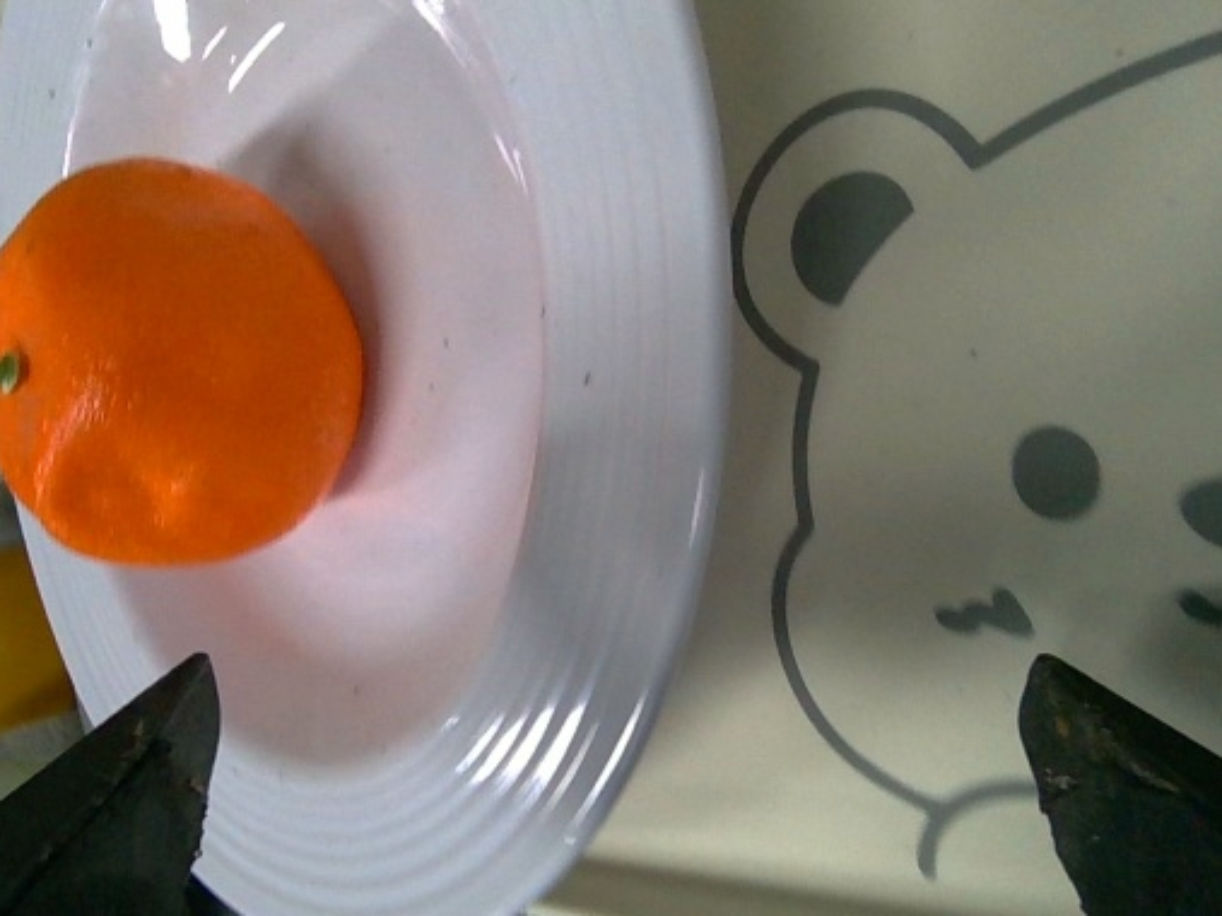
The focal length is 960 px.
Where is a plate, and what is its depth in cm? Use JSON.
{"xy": [430, 56], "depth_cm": 16.1}
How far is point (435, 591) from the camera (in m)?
0.173
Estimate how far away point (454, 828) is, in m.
0.141
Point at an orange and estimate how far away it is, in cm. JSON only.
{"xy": [172, 350], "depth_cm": 15.2}
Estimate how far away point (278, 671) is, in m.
0.198
